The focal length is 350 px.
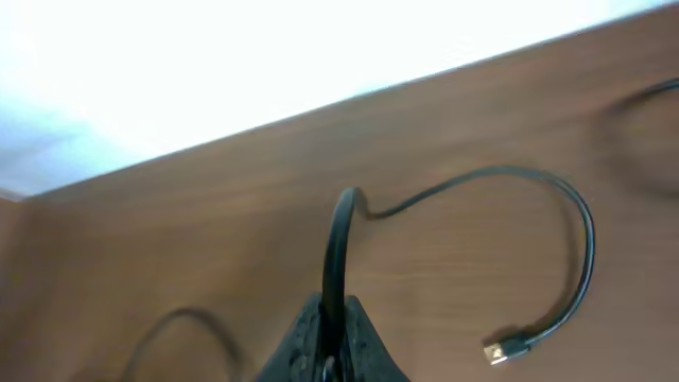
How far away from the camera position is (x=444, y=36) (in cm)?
36.7

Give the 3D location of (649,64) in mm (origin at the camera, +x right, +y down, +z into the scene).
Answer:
(275, -110, 299)

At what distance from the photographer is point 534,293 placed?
0.912 ft

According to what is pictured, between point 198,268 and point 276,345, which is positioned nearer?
point 276,345

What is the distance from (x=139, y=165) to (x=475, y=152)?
2.115 feet

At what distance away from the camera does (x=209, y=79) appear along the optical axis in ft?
1.503

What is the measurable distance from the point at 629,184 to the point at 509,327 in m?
0.150

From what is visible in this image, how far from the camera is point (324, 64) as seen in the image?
16.50 inches

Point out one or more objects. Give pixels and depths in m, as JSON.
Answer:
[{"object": "small plug", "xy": [504, 350], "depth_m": 0.271}]

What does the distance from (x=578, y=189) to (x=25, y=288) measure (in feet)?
3.321

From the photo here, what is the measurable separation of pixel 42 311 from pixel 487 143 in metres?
0.840

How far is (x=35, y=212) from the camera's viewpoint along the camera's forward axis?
2.905 feet

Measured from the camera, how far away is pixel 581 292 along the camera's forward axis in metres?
0.261

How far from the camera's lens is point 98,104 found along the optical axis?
53.0 centimetres

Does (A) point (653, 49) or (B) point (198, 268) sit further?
(B) point (198, 268)

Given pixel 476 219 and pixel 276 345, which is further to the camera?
pixel 276 345

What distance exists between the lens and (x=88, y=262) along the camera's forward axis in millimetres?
650

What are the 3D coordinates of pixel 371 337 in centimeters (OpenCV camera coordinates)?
(0.7, 2.9, 6.8)
